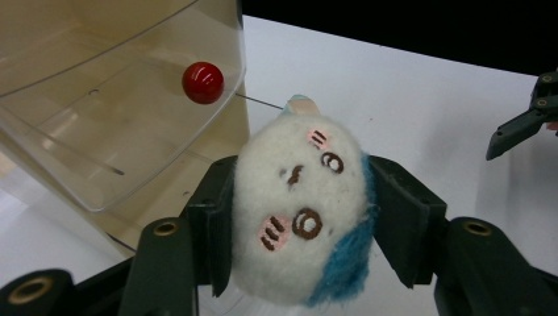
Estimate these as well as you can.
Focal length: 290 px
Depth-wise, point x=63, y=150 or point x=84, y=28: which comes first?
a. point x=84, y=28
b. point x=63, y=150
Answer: b.
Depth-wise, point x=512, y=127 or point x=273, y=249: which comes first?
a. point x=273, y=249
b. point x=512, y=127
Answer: a.
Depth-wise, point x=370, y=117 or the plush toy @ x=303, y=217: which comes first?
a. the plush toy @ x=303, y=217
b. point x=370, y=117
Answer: a.
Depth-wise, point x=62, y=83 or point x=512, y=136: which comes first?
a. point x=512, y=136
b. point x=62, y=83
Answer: b.
